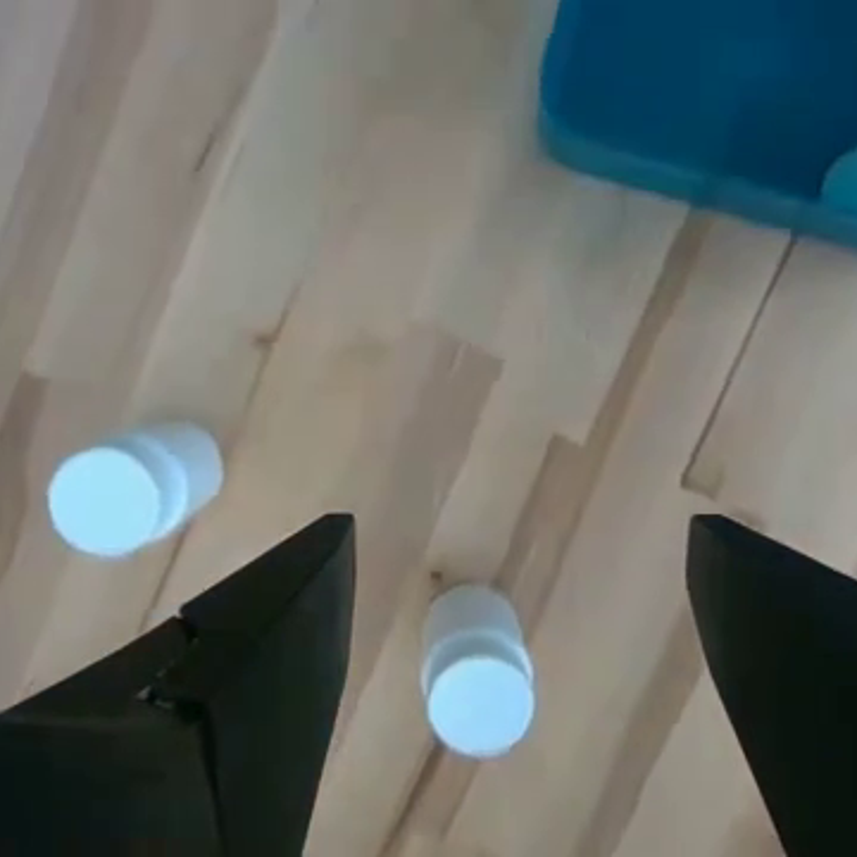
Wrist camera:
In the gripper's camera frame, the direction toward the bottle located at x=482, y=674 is down.
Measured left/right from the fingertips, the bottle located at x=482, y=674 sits 0.6 centimeters to the left.
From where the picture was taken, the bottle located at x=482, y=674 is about 25.6 centimeters away.
